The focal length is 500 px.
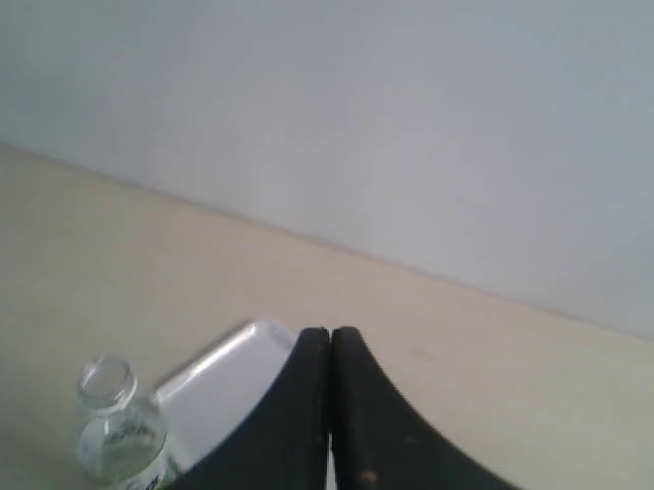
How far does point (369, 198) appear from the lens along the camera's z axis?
706 mm

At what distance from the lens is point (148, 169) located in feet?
2.746

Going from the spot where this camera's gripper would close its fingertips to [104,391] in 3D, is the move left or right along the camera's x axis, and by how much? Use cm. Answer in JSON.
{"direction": "left", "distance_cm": 16.2}

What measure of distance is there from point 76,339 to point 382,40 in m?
0.531

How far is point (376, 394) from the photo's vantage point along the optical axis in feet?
0.282

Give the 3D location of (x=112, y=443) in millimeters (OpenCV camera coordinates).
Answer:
(-167, 170, 398)

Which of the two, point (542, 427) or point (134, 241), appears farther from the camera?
point (134, 241)

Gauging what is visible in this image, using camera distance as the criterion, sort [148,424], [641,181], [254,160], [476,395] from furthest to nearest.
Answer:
[254,160]
[476,395]
[641,181]
[148,424]

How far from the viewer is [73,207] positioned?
86.4cm

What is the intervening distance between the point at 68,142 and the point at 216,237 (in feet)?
1.020

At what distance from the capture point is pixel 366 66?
583mm

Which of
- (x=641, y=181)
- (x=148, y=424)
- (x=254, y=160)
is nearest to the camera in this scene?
(x=148, y=424)

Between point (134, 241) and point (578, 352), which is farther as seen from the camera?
point (134, 241)

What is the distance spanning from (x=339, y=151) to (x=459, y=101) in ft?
0.565

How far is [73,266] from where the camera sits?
0.758 meters

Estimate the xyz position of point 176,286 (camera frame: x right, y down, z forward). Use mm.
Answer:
(-219, 88, 740)

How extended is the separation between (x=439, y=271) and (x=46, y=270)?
0.580 meters

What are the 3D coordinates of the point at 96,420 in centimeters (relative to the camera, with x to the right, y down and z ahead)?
(-17.8, 15.1, 39.5)

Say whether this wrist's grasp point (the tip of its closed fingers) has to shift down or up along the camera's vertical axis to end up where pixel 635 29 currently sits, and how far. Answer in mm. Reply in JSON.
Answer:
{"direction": "up", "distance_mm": 215}

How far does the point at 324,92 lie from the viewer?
0.624 metres

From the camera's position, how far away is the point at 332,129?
65.4 centimetres

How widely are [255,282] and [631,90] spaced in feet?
1.728

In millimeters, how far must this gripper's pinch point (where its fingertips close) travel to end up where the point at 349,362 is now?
24

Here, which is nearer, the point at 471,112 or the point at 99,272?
the point at 471,112

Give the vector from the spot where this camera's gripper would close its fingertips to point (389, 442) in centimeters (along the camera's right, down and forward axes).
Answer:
(0.7, -0.3, -4.8)

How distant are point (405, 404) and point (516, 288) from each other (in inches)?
27.05

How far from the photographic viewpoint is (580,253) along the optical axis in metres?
0.645
